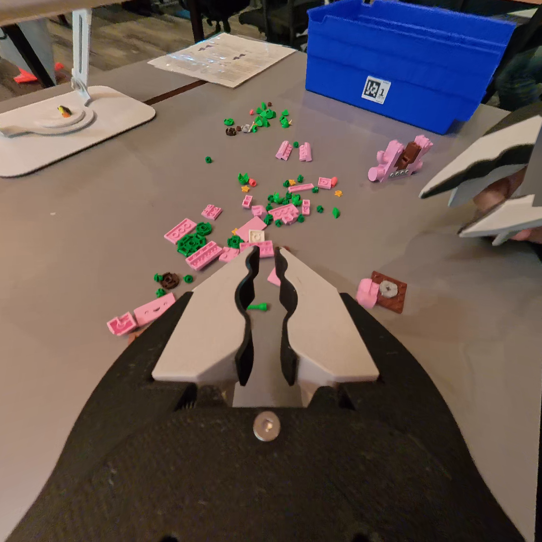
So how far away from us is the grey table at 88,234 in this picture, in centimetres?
23.1 cm
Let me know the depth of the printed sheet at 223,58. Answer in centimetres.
51.3 cm
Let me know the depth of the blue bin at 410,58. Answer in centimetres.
32.6 cm
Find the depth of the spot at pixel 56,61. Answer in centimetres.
224.7 cm
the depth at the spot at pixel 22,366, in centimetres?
16.4 cm
